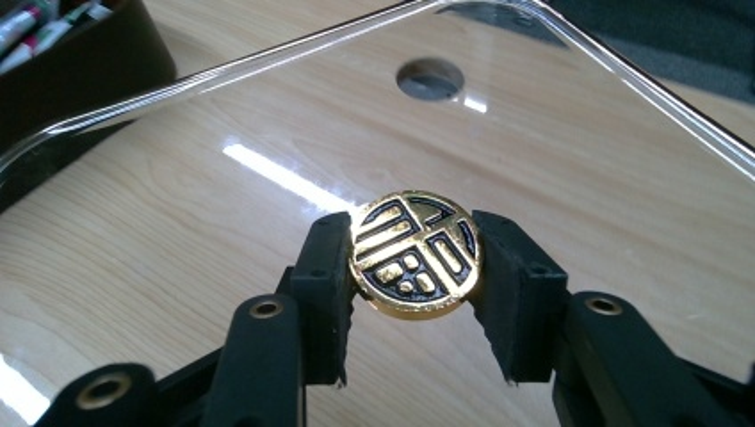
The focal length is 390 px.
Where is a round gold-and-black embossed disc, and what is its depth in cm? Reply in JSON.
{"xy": [415, 262], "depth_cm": 8.2}
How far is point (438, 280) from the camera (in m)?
0.08
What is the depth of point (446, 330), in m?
0.19
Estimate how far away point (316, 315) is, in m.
0.07
